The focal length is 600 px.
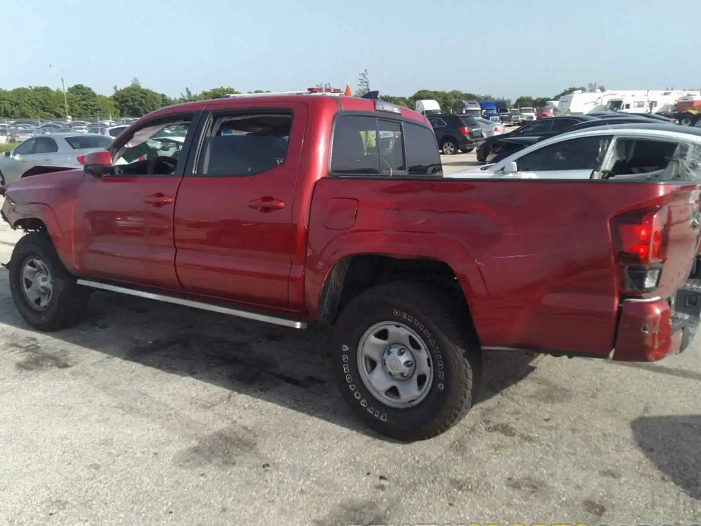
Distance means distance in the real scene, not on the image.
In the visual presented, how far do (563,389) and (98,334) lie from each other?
3.81m

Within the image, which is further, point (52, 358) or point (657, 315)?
point (52, 358)

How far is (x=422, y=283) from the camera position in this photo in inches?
133

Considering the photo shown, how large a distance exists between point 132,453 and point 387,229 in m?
1.85

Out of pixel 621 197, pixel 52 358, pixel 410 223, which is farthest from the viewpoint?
pixel 52 358

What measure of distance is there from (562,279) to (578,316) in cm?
19

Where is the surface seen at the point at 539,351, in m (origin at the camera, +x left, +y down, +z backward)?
(-0.94, 0.44, -2.99)

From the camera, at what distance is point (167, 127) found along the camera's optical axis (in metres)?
4.63

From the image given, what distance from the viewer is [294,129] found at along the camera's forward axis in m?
3.77

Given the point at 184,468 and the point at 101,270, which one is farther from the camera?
the point at 101,270

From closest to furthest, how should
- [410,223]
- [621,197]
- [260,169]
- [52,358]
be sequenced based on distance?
1. [621,197]
2. [410,223]
3. [260,169]
4. [52,358]

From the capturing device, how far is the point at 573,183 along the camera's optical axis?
275cm

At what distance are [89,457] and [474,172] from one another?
22.1 feet

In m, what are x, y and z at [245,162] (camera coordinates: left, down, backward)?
(0.69, -0.66, -3.96)

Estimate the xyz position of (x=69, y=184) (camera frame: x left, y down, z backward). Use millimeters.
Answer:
(2305, -646, -4955)

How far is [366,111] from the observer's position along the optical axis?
4119 millimetres

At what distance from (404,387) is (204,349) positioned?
6.78ft

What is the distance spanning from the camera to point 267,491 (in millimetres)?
2960

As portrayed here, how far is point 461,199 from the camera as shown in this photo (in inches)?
119

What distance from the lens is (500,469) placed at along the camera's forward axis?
3.10 metres

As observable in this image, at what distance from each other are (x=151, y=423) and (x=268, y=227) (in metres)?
1.37

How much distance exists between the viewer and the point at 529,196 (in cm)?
283

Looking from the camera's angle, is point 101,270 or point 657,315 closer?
point 657,315
